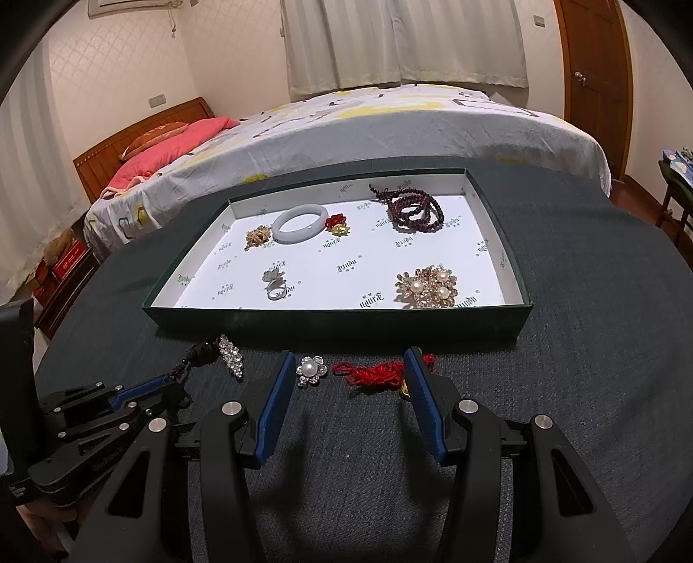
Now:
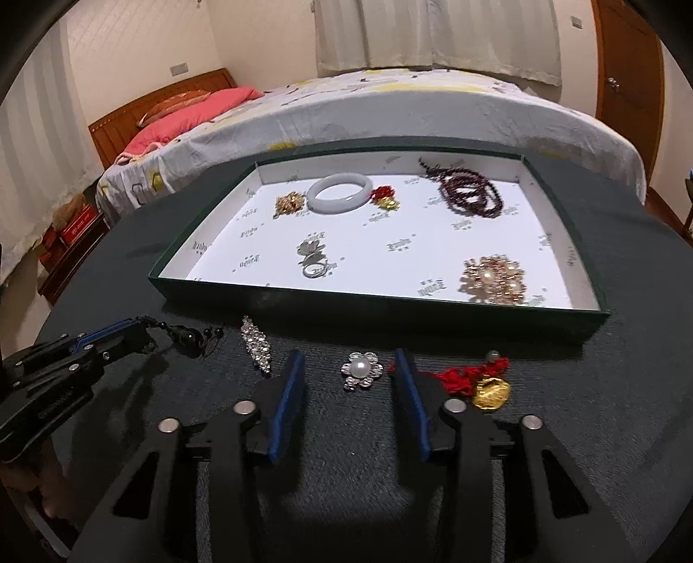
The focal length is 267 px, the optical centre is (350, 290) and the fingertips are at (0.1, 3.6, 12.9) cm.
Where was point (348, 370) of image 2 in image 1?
[300, 371]
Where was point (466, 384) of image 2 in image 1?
[393, 376]
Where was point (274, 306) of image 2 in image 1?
[243, 325]
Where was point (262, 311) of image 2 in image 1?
[234, 330]
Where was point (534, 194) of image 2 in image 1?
[476, 204]
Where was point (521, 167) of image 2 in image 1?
[465, 180]
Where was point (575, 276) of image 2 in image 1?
[506, 276]
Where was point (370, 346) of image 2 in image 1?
[324, 352]
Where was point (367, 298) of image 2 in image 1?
[317, 313]
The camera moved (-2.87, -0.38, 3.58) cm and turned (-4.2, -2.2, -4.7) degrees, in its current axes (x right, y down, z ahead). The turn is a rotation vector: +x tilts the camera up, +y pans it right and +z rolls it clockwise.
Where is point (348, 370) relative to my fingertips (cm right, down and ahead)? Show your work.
In image 1: (300, 371)
Lens distortion: small
Corrected for the turn = (300, 371) rotated by (4.2, 2.2, 4.7) degrees = (306, 346)
Shift in x = 306 − 348 = -42 px
Pixels from centre = 306 − 350 = -44 px
Depth = (focal length × move right − pixels from centre × move ahead) / shift = (267 × (-2.87) − (-44) × 3.58) / (-42) = (-766.29 − (-157.52)) / (-42) = -608.77 / (-42) = 14.5 cm
Right of the camera ≈ -0.1 cm
Down from the camera ≈ 4.5 cm
Offset = (right, down, depth) − fingertips = (-0.1, 4.5, 14.5) − (0.1, 3.6, 12.9) = (-0.2, 0.9, 1.6) cm
If I closed now, would that point be between the fingertips? maybe
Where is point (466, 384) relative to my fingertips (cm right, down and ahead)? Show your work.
In image 1: (393, 376)
Lens distortion: too large to triangulate
Estimated depth ≈ 11.4 cm
Right of the camera ≈ 5.6 cm
Down from the camera ≈ 4.5 cm
Offset = (right, down, depth) − fingertips = (5.6, 4.5, 11.4) − (0.1, 3.6, 12.9) = (5.5, 0.9, -1.5) cm
If I closed now, would that point be between the fingertips? no
